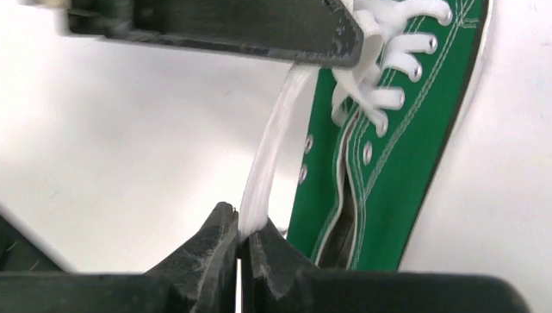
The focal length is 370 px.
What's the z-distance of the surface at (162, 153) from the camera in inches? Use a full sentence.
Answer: Relative to the camera, the surface at (162, 153) sits at a depth of 11.3 inches.
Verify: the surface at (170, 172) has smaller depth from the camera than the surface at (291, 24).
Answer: No
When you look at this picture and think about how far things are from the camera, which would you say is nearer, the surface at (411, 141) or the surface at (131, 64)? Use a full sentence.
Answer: Between the surface at (411, 141) and the surface at (131, 64), the one closer to the camera is the surface at (411, 141).
